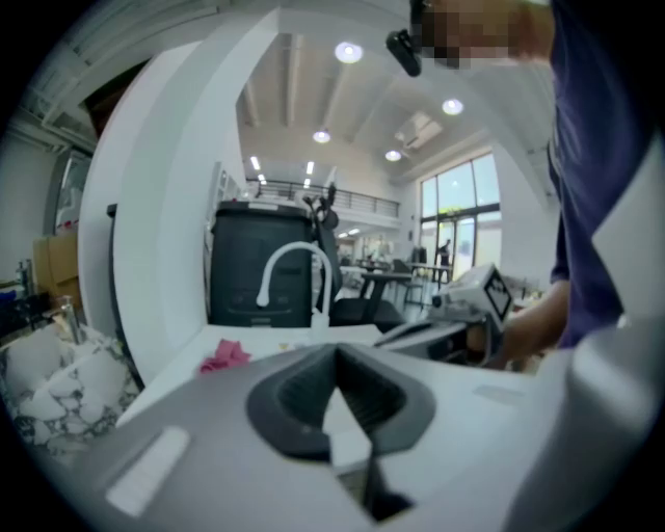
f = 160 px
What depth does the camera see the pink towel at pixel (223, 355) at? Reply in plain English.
The pink towel at pixel (223, 355) sits 0.36 m from the camera.
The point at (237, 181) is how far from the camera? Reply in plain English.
The estimated depth of the point at (237, 181) from the camera is 2.22 m.
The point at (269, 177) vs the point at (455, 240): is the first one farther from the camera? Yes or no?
Yes
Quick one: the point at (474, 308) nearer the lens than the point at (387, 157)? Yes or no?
Yes
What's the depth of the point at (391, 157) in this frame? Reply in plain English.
The point at (391, 157) lies at roughly 5.00 m from the camera.
